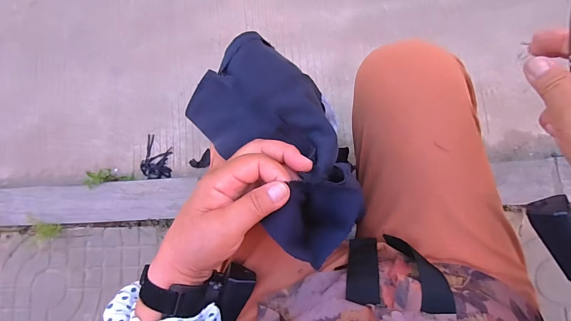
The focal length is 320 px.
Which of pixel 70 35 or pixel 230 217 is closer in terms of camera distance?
pixel 230 217

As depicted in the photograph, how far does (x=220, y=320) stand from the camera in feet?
0.986

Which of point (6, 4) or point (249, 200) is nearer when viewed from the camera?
point (249, 200)

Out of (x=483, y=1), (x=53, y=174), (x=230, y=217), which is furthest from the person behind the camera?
(x=53, y=174)

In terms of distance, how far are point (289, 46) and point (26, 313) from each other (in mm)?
1020

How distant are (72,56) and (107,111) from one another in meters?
0.238

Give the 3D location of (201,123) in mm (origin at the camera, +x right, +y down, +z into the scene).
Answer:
(-91, -40, 351)

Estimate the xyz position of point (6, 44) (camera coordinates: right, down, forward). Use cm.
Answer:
(-93.1, -38.8, 107.9)

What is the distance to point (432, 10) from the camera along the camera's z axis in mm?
961

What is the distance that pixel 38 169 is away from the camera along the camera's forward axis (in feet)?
3.412

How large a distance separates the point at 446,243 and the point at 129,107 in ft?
3.147

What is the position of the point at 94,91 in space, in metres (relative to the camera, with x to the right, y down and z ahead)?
(-0.603, -0.216, 1.022)

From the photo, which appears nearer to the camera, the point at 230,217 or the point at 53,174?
the point at 230,217

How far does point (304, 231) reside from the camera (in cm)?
28.7

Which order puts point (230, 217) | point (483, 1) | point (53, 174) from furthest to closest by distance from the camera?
point (53, 174), point (483, 1), point (230, 217)

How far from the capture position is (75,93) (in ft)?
3.384

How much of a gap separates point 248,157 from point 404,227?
201 mm

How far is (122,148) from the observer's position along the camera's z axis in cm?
98.3

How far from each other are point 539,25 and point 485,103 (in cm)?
25.3

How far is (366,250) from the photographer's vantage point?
0.356 m

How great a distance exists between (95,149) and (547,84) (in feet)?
3.556

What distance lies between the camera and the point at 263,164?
27.4cm

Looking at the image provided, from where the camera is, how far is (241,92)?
0.326 m
